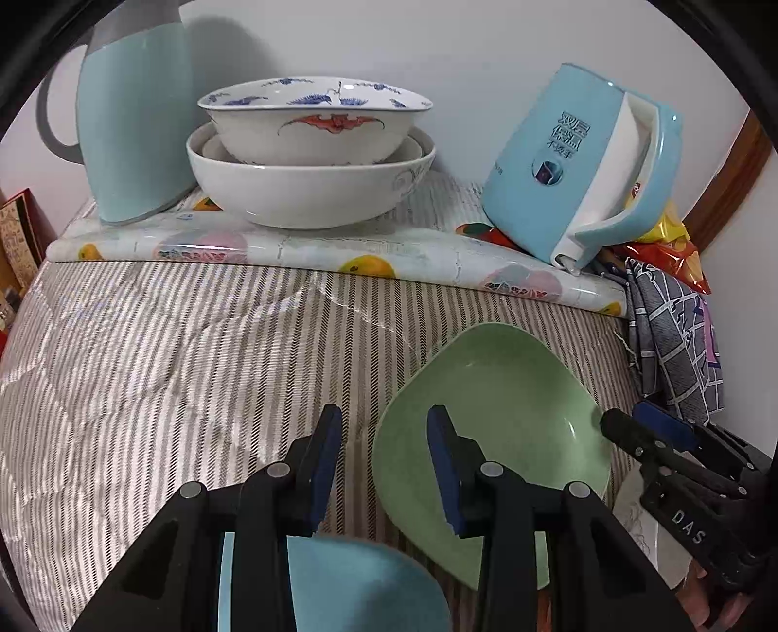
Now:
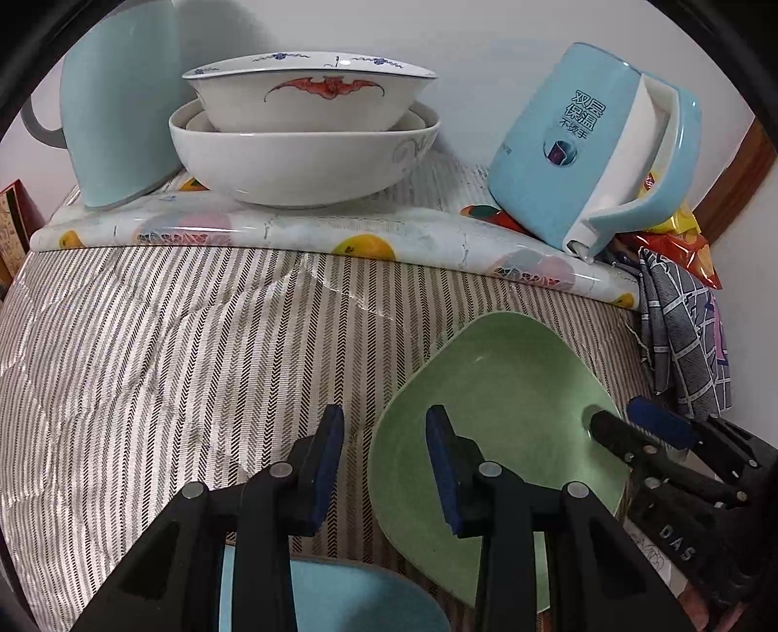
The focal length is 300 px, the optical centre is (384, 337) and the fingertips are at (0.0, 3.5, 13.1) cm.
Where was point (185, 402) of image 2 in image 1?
[208, 404]
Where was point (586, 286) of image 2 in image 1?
[573, 296]
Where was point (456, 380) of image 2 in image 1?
[452, 384]
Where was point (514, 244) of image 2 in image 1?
[504, 261]
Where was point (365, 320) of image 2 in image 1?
[369, 331]
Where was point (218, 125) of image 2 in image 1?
[232, 151]
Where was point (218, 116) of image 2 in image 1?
[232, 144]
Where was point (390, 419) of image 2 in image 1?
[391, 418]
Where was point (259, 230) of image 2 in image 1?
[273, 251]
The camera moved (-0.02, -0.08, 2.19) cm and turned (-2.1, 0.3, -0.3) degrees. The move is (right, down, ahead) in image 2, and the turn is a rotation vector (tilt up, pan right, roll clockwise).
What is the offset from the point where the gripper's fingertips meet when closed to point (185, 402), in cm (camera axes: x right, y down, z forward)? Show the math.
Same point in image 1: (208, 404)
Lens distortion: too large to triangulate
Estimated depth ≈ 12.4 cm
Right of the camera ≈ -10.0 cm
Down from the camera ≈ 3.3 cm
Offset = (right, down, depth) - fingertips = (-10.0, 3.3, 12.4) - (0.0, 3.5, 13.1) = (-10.0, -0.2, -0.7) cm
Between the fingers? no
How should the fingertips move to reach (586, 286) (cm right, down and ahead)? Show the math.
Same point in image 1: (573, 296)
Lens distortion: too large to triangulate
Estimated depth ≈ 20.3 cm
Right of the camera ≈ 16.6 cm
Down from the camera ≈ -4.3 cm
Offset = (right, down, depth) - fingertips = (16.6, -4.3, 20.3) - (0.0, 3.5, 13.1) = (16.6, -7.8, 7.2) cm
Between the fingers? no
